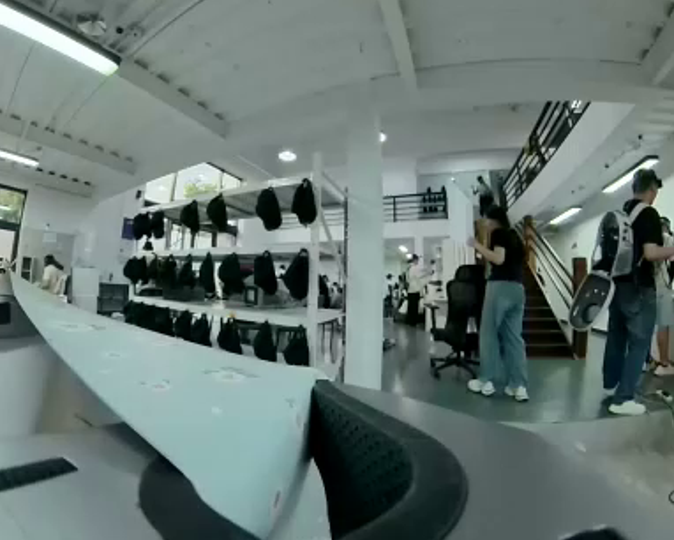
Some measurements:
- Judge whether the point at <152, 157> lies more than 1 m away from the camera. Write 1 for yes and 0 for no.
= 1
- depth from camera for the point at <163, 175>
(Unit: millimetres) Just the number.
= 3001
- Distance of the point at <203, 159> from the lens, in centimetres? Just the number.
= 272.2
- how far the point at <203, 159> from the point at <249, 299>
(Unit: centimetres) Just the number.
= 188.1
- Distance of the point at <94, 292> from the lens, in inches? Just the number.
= 145.3
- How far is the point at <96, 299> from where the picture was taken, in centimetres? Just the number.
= 371.8
